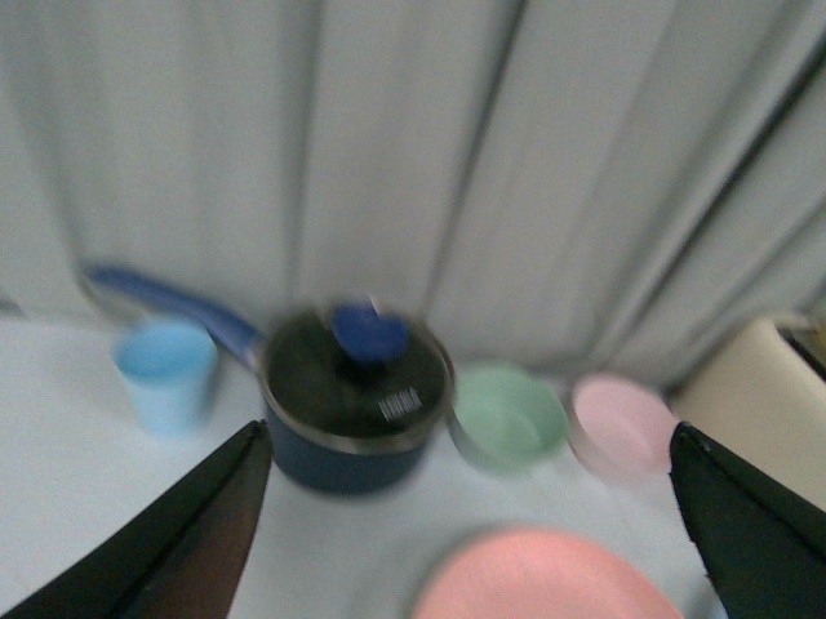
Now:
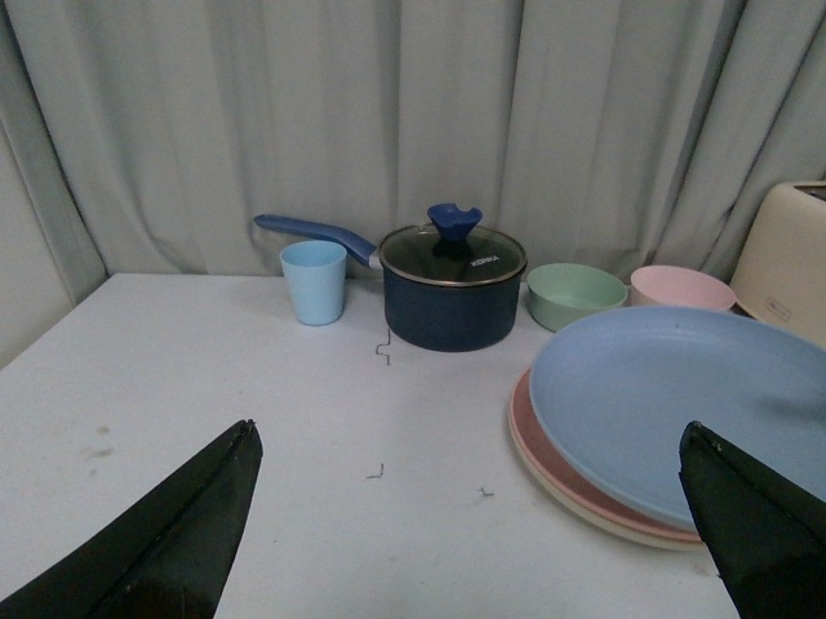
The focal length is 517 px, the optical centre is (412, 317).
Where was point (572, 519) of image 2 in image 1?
out of view
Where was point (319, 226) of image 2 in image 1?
[180, 296]
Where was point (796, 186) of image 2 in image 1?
[778, 325]
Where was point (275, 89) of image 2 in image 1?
[110, 107]
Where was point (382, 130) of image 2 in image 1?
[280, 187]
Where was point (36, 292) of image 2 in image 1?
out of view
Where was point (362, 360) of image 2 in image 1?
hidden
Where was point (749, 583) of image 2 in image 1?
on the gripper
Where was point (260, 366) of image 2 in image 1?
[63, 524]
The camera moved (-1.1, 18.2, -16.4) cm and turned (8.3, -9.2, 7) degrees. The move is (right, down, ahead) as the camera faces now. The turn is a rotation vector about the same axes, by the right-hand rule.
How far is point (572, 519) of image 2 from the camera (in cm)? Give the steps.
In image 1: out of view, so can't triangulate
Estimated depth ≈ 38.3 cm
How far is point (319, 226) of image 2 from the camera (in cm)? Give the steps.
In image 1: (180, 296)
Lens distortion: small
Corrected for the turn = (180, 296) rotated by (-8.3, 9.2, -7) degrees = (276, 392)
Shift in y = 392 − 226 = 166 px
Pixels from centre = 392 − 317 = 75 px
Depth = (focal length × move down − pixels from centre × move ahead) / shift = (517 × 18.2 − 75 × (-16.4)) / 166 = (9409.4 − (-1230)) / 166 = 10639.4 / 166 = 64.1 cm
